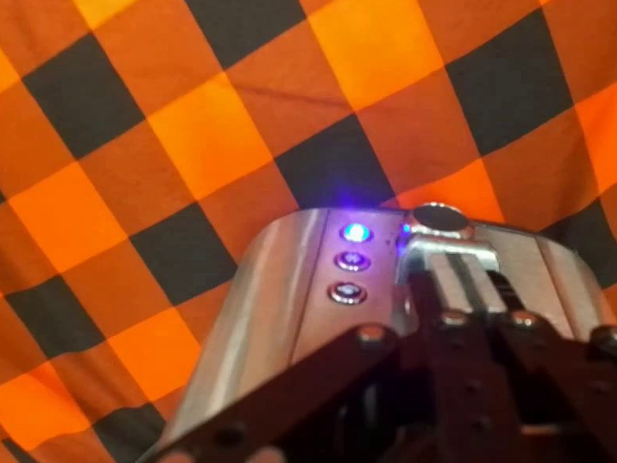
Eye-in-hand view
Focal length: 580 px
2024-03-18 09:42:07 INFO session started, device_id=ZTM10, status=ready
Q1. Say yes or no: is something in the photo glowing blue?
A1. Yes, something glows blue.

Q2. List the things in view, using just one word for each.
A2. cloth, appliance, buttons, gripper

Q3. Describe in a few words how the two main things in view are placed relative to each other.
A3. Silver appliance on checkered cloth

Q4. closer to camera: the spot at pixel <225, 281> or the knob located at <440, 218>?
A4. the knob located at <440, 218>

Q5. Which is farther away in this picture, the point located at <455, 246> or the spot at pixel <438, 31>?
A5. the spot at pixel <438, 31>

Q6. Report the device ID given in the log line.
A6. The device ID is ZTM10.

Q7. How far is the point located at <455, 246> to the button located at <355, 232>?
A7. approximately 5.4cm

